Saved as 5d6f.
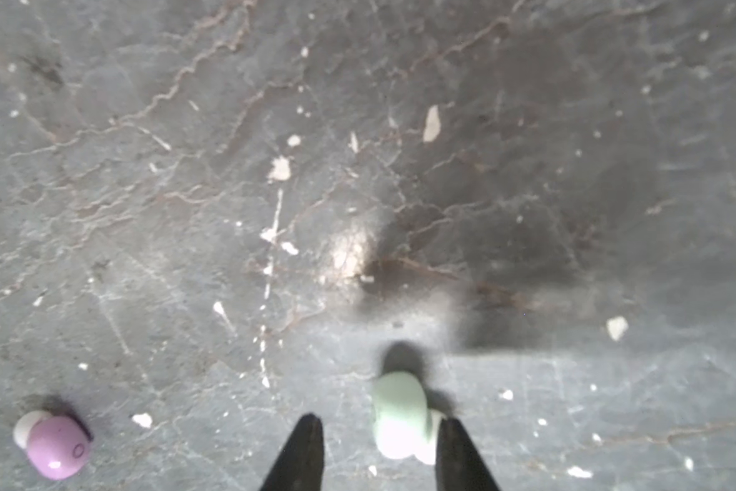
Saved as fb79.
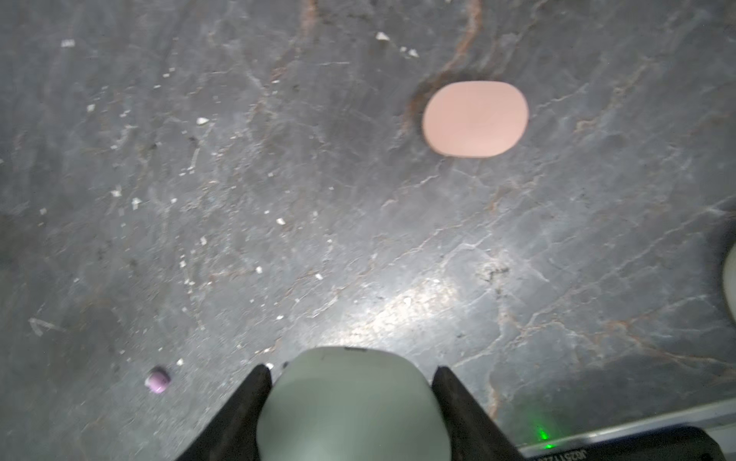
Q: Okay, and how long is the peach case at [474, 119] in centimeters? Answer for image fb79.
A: Roughly 6.1 centimetres
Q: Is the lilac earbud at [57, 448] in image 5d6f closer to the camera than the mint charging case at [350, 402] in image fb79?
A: Nope
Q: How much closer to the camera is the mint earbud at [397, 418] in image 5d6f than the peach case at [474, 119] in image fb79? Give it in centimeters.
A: 4.5 centimetres
